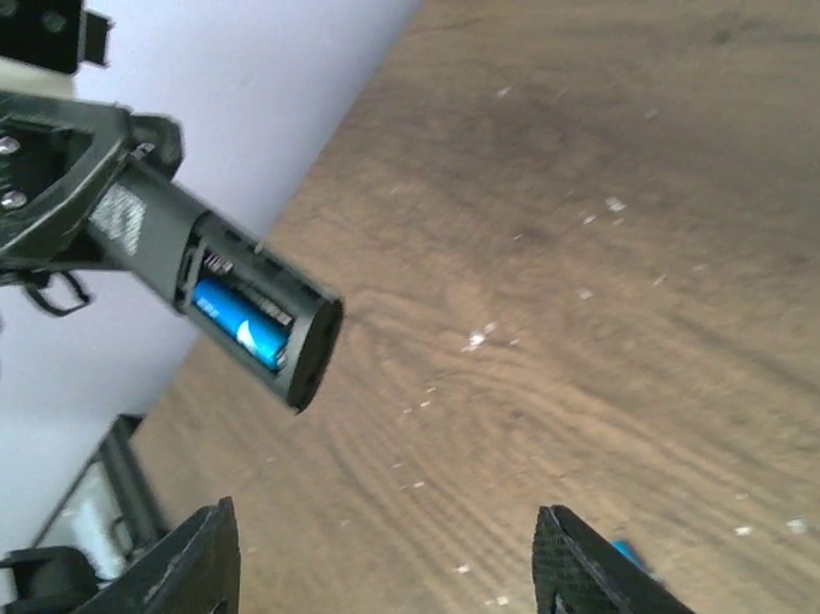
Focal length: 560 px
**the blue battery seen at (236, 315), width
Tell me briefly.**
Looks like 1.2 centimetres.

